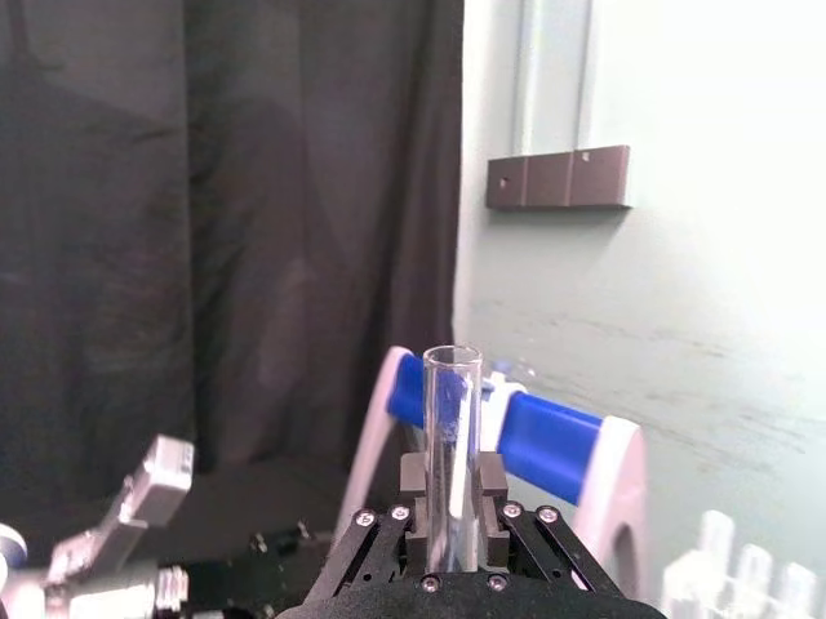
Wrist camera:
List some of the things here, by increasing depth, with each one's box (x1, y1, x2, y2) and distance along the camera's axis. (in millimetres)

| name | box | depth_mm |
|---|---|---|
| black curtain | [0, 0, 462, 518] | 756 |
| brown wall socket | [487, 146, 630, 210] | 757 |

